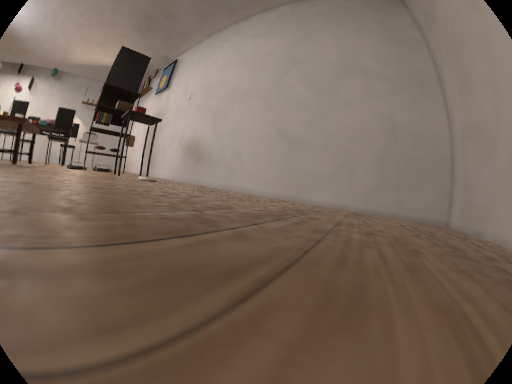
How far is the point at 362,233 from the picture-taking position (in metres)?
0.431

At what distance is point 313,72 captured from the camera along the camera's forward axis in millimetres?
1381

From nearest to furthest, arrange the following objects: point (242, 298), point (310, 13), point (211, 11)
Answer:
point (242, 298), point (310, 13), point (211, 11)

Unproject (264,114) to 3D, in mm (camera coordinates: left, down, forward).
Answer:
(-84, -766, 1663)

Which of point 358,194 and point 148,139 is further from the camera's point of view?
point 148,139

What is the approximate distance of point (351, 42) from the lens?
114.5 cm

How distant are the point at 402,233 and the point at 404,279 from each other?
449 millimetres

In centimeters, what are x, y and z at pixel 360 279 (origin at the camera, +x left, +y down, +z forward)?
(-12.0, 10.1, 16.6)

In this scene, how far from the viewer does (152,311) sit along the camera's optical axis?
8.5cm

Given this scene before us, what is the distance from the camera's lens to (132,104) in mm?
2484

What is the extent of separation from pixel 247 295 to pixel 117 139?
252.59 inches

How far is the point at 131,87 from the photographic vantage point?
8.409 ft

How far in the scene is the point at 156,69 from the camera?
11.108 ft

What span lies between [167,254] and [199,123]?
2371mm

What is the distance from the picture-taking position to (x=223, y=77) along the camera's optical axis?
204.3 cm

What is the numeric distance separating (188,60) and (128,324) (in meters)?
3.916

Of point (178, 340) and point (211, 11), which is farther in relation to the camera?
point (211, 11)

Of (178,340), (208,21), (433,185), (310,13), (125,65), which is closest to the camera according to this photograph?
(178,340)

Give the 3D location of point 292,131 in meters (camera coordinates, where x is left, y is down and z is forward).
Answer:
(-0.321, -0.531, 1.495)

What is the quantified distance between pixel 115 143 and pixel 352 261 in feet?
21.121

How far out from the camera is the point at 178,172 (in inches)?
95.36

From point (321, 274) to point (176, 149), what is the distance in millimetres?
2754
